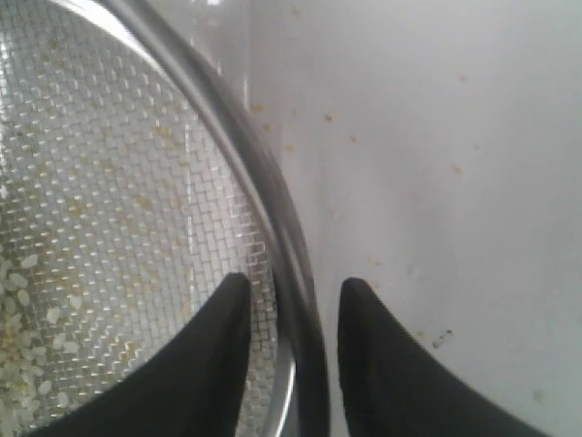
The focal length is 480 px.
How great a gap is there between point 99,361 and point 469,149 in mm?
126

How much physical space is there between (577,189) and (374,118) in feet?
0.198

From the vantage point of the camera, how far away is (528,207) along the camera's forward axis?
13.7cm

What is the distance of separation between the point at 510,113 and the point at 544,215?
31mm

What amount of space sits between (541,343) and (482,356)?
0.018m

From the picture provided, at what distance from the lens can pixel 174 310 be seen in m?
0.144

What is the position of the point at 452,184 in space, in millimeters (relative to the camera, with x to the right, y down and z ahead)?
(46, -10, 137)

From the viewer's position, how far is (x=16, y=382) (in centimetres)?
15.1

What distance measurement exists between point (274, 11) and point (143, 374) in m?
0.099

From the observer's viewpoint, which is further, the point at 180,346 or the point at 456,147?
the point at 456,147

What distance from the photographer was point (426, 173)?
13.6 centimetres

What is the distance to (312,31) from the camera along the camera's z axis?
0.131m

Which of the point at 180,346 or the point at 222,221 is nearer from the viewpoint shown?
the point at 180,346

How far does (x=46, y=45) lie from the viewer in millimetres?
134

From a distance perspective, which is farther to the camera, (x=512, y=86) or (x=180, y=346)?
(x=512, y=86)

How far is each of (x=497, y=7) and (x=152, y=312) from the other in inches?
5.12

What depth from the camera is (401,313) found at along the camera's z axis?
14.4cm

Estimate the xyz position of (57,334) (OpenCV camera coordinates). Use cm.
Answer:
(-7.0, 3.5, 14.8)

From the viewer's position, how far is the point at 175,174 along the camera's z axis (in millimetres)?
138

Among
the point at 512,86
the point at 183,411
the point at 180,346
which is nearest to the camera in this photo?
the point at 183,411

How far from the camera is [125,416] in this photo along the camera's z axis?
0.066 metres

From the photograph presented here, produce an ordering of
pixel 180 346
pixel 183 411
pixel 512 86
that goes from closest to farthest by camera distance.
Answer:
pixel 183 411
pixel 180 346
pixel 512 86

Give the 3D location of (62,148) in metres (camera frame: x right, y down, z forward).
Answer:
(-0.066, -0.020, 0.139)
